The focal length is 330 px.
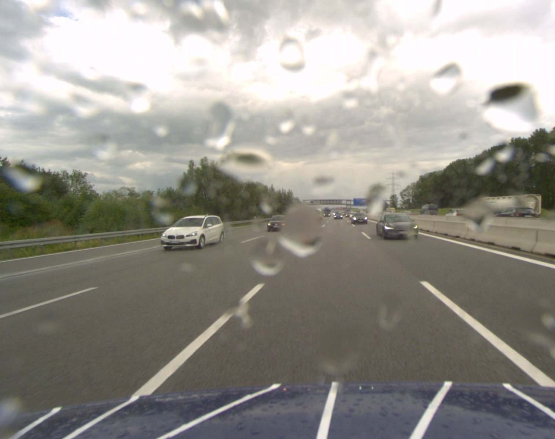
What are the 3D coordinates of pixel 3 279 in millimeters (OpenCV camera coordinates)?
(-7739, 1731, 11362)

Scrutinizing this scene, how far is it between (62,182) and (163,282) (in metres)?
63.7

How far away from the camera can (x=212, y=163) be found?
51.7 meters

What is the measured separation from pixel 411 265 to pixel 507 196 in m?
45.3

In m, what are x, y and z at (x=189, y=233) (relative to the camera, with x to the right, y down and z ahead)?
(-3.85, 0.65, 16.52)

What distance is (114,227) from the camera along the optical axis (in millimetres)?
30540

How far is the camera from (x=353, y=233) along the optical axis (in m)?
24.1

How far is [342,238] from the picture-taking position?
20.5 m

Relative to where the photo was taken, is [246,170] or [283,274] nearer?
[283,274]

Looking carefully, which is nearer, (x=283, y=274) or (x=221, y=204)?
(x=283, y=274)

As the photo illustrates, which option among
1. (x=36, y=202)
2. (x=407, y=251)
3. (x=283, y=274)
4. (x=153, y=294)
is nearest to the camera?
(x=153, y=294)

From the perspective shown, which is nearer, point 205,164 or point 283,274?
point 283,274

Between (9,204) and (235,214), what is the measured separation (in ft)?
84.3

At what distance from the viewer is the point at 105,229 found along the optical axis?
2758 centimetres

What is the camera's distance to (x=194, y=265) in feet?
38.9

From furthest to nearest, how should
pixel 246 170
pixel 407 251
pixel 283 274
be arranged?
pixel 246 170 → pixel 407 251 → pixel 283 274

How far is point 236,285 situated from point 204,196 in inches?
1806

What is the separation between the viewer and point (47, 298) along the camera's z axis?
8.28m

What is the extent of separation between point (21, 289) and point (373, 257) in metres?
9.85

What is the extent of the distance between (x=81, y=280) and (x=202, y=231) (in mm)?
6992

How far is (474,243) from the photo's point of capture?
14.3m

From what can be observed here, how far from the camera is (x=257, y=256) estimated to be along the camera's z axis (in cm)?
1349

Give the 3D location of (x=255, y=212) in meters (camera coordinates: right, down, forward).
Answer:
(-3.43, -1.31, 65.78)
